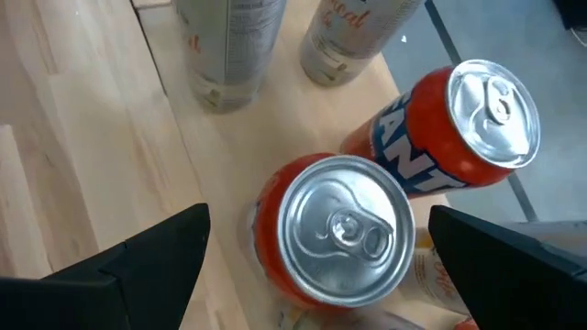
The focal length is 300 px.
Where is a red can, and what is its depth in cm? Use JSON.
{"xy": [453, 136], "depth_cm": 13.2}
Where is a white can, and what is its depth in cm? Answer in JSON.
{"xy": [353, 26], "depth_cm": 18.4}
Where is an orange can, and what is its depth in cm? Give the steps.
Pixel: (333, 224)
Edges: (252, 231), (414, 231)
Apparent span = 414 - 252 = 162 px
Physical span ≈ 6.2 cm
Depth = focal length × physical span / apparent span = 300 × 6.2 / 162 = 11.5 cm
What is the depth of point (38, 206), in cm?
30.7
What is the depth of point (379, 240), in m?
0.11
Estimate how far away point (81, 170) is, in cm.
32.5
